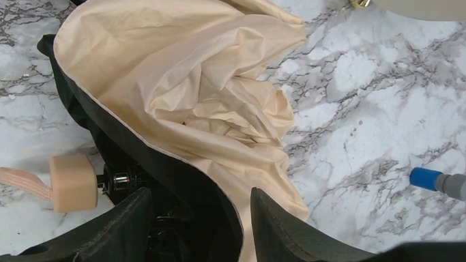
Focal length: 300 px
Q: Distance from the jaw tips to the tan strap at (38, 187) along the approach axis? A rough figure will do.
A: 2 centimeters.
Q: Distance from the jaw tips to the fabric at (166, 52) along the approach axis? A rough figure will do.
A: 6 centimeters.
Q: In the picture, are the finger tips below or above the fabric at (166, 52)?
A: Below.
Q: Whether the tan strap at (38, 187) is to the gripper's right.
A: Nope.
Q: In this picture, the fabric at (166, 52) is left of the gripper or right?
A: Left.
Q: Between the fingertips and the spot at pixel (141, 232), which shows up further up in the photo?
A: The fingertips.
